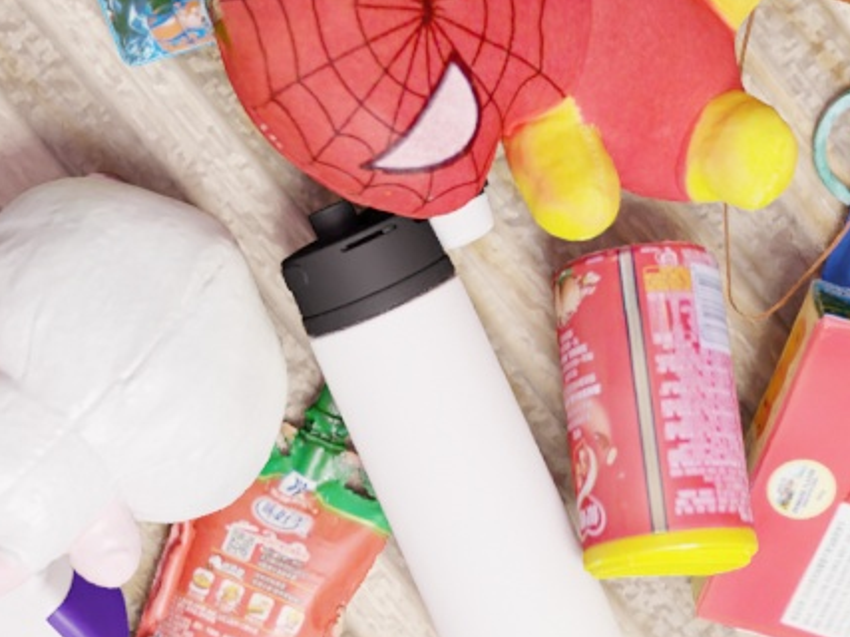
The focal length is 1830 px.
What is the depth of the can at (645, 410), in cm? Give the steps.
Edges: (630, 244), (672, 576)
Actual size ≈ 12.9 cm
Apparent size = √((672 - 630)² + (576 - 244)²) = 335 px
Distance = focal length × actual size / apparent size = 1830 × 12.9 / 335 = 70.5 cm
